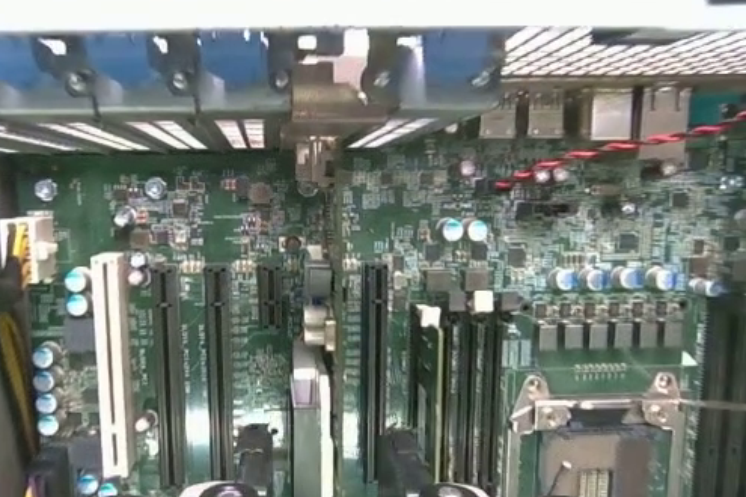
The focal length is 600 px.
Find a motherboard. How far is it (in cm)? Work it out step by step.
Pixel: (523, 288)
Edges: (38, 390), (709, 348)
Apparent size = sqrt((709 - 38)**2 + (390 - 348)**2) = 672 px
Physical size ~ 27.3 cm
Depth = focal length * physical size / apparent size = 600 * 27.3 / 672 = 24.4 cm
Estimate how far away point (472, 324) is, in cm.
23.2
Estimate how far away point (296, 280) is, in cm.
23.4
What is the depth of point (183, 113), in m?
0.124
